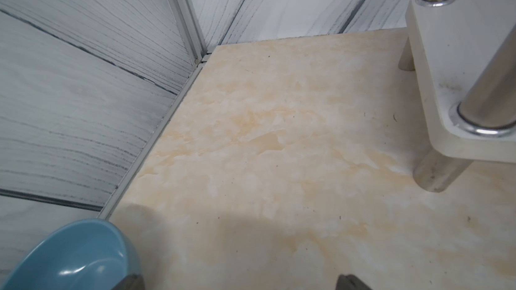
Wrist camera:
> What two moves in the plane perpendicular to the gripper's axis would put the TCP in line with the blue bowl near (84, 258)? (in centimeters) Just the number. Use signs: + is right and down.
-14.0, 7.5
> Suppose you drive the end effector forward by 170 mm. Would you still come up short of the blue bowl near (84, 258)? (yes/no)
No
